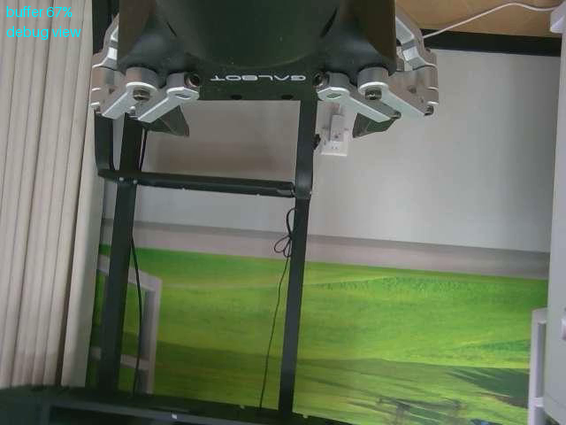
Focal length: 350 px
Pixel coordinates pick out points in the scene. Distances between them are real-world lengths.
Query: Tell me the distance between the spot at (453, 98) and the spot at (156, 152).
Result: 97.9 centimetres
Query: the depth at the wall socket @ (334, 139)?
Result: 108.2 centimetres
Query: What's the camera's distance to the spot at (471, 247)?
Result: 108.2 centimetres
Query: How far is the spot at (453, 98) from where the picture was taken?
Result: 110.9 centimetres
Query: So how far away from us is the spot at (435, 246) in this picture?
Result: 108.6 centimetres
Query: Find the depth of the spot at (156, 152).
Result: 113.0 centimetres
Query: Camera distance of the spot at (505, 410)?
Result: 105.4 centimetres
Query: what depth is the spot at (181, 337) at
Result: 109.5 centimetres
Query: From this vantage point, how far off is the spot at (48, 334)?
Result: 96.8 centimetres
